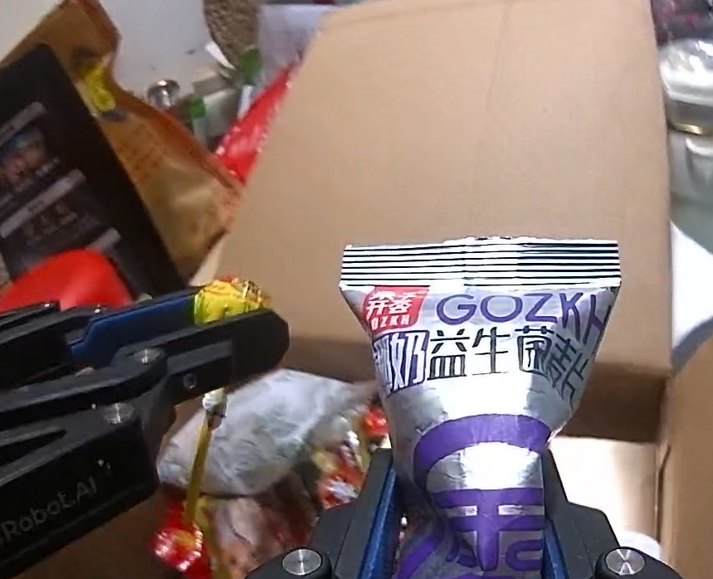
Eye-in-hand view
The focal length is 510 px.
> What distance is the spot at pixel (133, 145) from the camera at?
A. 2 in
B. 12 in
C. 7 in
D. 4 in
B. 12 in
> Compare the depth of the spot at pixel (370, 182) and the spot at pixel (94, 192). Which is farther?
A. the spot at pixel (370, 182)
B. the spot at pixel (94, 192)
B. the spot at pixel (94, 192)
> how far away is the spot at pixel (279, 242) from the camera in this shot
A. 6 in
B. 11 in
B. 11 in
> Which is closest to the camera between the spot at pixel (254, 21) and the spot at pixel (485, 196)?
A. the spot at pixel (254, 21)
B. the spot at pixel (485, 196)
B. the spot at pixel (485, 196)
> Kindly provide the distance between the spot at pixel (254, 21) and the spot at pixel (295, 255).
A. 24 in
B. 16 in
B. 16 in
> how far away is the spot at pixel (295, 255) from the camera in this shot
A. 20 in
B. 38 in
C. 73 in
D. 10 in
D. 10 in
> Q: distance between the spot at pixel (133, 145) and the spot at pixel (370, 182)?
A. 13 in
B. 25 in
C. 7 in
C. 7 in
